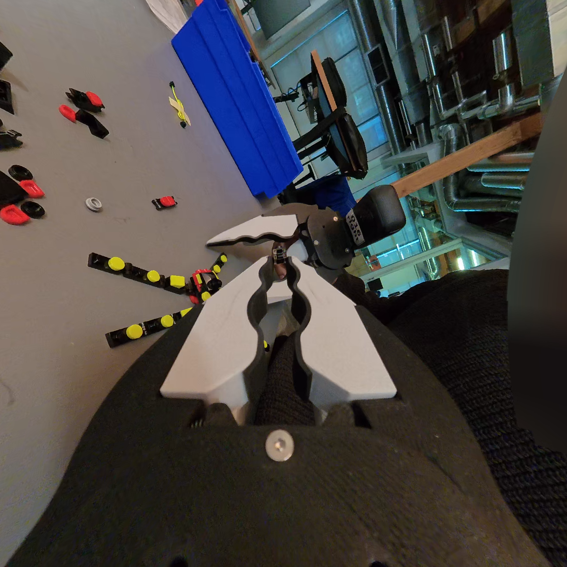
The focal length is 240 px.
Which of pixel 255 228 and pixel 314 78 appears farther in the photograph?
pixel 314 78

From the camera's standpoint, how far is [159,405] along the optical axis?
0.061m

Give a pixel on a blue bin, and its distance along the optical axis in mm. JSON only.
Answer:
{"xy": [236, 98], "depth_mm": 401}

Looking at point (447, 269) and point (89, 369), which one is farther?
point (447, 269)

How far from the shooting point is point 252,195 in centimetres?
47.6

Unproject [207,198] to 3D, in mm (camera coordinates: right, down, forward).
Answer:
(-94, -105, 293)

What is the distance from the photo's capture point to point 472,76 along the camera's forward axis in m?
3.161

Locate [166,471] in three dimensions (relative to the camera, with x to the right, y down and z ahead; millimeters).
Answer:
(-23, 37, 46)

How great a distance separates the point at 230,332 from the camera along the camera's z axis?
3.26 inches

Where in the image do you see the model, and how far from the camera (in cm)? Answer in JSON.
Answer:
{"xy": [172, 280], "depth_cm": 17.4}

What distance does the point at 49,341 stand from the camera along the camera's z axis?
0.104m

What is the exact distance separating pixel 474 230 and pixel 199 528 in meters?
4.573

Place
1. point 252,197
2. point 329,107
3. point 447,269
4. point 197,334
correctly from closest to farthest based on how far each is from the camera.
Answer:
point 197,334 → point 252,197 → point 329,107 → point 447,269

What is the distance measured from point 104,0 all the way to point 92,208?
287mm

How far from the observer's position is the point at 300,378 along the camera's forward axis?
0.246ft

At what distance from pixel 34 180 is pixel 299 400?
0.738 ft

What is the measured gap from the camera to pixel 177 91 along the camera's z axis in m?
0.332

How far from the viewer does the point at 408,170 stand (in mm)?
4869

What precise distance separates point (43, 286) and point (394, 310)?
399 millimetres
